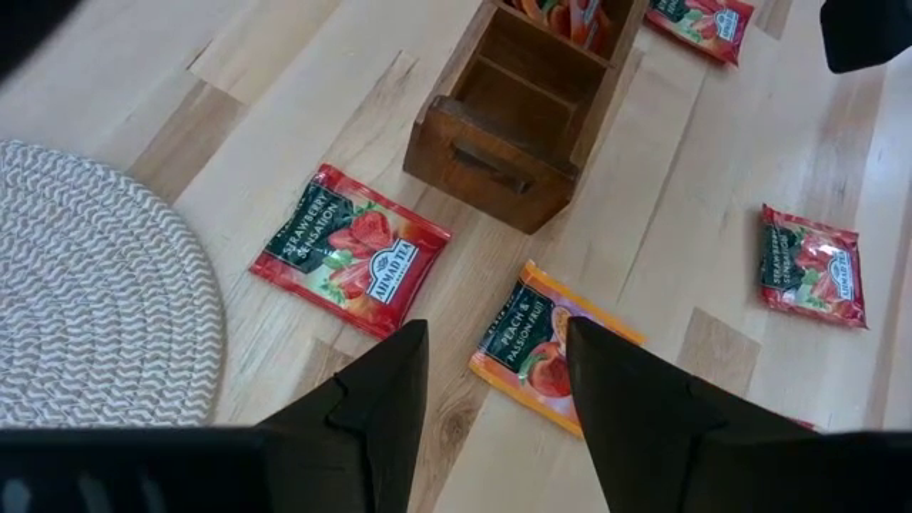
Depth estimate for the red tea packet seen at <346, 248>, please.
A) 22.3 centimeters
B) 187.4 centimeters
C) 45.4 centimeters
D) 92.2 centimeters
A
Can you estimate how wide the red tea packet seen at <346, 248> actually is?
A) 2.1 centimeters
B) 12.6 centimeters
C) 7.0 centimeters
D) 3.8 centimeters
C
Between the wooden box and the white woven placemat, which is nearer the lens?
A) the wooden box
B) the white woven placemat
B
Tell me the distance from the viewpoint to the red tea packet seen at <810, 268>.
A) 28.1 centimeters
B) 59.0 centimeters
A
